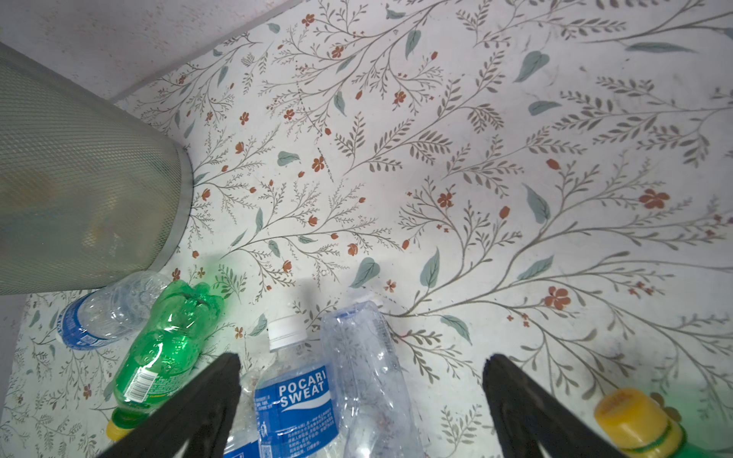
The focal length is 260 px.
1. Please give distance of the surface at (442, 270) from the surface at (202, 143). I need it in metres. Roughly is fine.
0.37 metres
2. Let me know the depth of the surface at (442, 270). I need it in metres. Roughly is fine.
0.22 metres
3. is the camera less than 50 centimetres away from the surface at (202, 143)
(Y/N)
Y
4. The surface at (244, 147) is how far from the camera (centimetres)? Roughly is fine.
34 centimetres
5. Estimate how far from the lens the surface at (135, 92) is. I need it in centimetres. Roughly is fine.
47 centimetres
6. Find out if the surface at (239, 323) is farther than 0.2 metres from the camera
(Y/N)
Y
